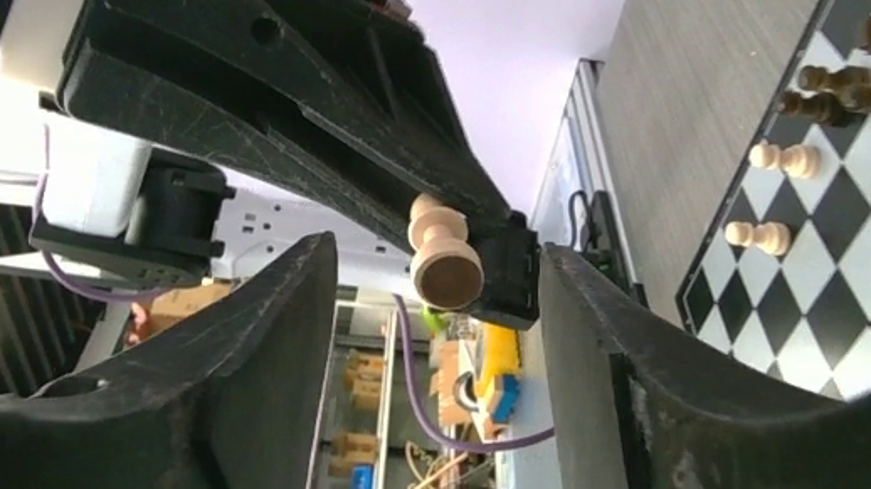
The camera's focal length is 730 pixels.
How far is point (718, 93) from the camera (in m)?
0.482
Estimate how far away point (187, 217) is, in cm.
51.3
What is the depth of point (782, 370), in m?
0.342
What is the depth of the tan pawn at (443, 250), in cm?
16.6
